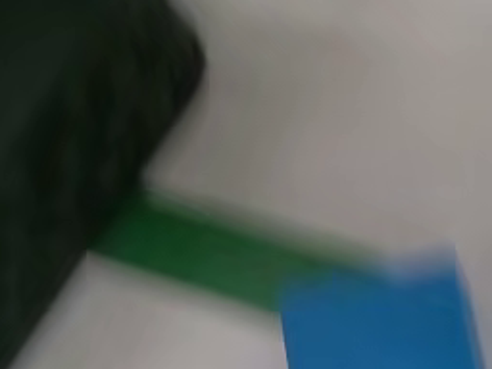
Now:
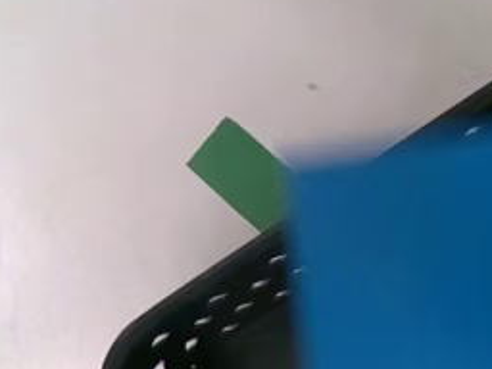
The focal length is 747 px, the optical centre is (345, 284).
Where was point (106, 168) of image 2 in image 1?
out of view
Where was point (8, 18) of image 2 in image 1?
out of view
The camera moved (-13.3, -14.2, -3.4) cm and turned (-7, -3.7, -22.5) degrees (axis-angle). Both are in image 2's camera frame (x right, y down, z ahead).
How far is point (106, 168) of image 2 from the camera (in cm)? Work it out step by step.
In image 1: out of view, so can't triangulate
Estimated depth ≈ 31.2 cm
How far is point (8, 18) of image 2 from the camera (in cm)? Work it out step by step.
In image 1: out of view, so can't triangulate
Estimated depth ≈ 33.1 cm
